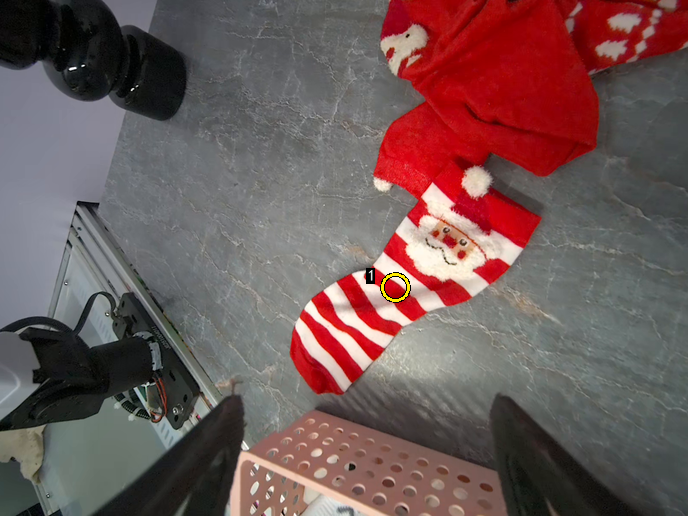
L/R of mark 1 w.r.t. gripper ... Right.
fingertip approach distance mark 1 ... 14 cm.
